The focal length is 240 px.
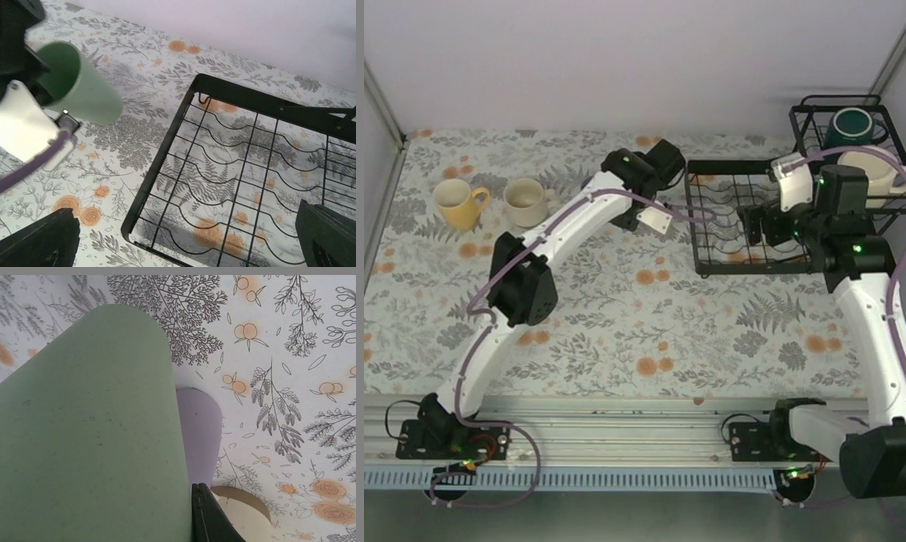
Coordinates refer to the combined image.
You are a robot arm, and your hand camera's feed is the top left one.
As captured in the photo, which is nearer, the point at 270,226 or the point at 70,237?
the point at 70,237

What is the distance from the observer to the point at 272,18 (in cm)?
44.6

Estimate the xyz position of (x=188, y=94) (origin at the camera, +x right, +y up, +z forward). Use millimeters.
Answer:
(19, 67, 407)

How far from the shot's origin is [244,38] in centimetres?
50.5

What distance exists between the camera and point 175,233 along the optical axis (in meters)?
0.347

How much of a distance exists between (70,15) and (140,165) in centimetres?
45.8

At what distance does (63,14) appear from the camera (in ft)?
2.021

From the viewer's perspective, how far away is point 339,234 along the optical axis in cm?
7.2

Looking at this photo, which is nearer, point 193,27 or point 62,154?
point 62,154

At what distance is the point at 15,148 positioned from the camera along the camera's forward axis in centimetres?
22.4

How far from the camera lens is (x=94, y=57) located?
536 millimetres

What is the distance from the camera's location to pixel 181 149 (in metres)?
0.418

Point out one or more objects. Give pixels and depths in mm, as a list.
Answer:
- mint tumbler (84,86): 289 mm

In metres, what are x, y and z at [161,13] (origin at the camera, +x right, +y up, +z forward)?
(-0.038, 0.274, 0.546)

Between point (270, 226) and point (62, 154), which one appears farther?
point (270, 226)

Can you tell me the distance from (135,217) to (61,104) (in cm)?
17.6

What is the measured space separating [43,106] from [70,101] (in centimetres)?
3.0

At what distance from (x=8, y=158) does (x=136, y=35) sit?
37.3cm
